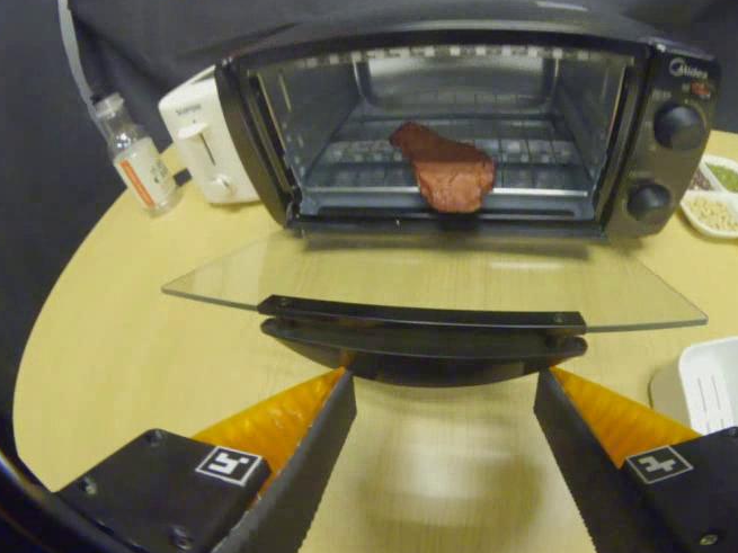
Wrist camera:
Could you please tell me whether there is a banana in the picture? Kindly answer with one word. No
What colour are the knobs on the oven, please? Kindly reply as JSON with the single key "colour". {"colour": "black"}
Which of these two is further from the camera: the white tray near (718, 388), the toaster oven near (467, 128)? The toaster oven.
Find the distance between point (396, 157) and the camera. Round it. 32 centimetres.
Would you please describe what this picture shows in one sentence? A two-fingered gripper with black and orange jaws is in front of an open toaster oven holding a reddish-brown piece of what looks like meat, on a light wooden table with a white toaster, a clear bottle and white dishes around it.
